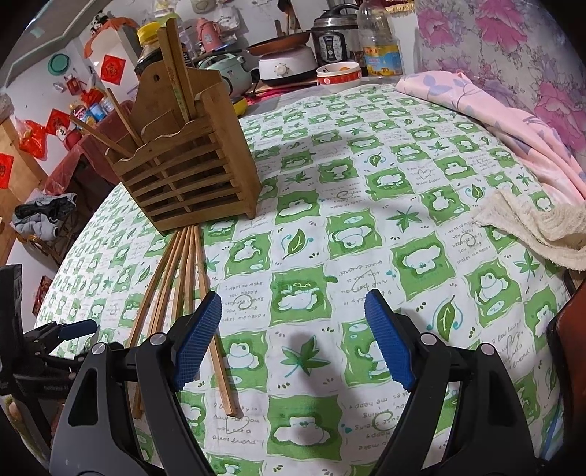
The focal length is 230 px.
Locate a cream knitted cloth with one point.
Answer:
[538, 227]

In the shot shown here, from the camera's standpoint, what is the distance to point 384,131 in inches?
11.13

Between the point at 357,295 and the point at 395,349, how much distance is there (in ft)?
0.243

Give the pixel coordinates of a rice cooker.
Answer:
[333,37]

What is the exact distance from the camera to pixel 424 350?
2.47 inches

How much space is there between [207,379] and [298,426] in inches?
2.89

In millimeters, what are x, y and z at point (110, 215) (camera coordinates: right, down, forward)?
(-434, -46, 402)

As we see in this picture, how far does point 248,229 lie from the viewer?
223mm

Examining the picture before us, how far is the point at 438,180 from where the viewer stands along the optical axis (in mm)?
193

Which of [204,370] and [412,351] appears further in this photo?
[204,370]

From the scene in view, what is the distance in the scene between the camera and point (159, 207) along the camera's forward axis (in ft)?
0.770

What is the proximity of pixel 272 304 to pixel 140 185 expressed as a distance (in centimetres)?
20.0

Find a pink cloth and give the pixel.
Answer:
(494, 121)

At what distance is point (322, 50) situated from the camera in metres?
0.604

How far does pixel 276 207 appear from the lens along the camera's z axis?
0.233m

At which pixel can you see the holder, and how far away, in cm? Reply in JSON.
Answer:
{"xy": [190, 171], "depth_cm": 19.7}

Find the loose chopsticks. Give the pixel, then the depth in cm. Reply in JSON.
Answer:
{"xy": [182, 286], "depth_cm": 19.8}

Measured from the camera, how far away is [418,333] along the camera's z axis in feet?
0.238

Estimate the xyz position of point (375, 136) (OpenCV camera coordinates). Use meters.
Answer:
(0.115, -0.137, 0.279)

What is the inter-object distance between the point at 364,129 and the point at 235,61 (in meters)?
0.705

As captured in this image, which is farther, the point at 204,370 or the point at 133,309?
the point at 133,309

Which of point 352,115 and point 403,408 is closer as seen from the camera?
point 403,408
